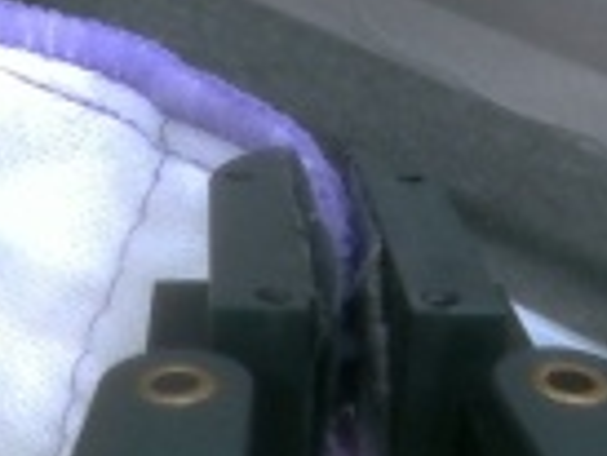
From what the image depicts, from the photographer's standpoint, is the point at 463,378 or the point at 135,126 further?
the point at 135,126

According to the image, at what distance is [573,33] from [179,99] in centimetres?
173.1

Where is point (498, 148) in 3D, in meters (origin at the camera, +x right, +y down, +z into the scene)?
(0.298, -0.126, 1.516)

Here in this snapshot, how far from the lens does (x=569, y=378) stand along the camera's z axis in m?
0.072

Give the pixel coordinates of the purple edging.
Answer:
(175, 73)

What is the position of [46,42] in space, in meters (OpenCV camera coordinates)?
(-0.035, -0.025, 0.126)

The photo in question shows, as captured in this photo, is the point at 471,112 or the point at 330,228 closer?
the point at 330,228

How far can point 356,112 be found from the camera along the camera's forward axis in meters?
1.520

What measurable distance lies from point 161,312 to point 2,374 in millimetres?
56

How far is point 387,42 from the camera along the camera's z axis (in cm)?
164.7

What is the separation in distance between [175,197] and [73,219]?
0.51 inches

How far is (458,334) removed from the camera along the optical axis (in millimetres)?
76

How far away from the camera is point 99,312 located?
0.384ft

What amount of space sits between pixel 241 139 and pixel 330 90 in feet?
4.734

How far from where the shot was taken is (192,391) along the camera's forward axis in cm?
6.9

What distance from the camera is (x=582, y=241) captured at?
1416 mm

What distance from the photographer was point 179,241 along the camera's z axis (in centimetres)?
11.5
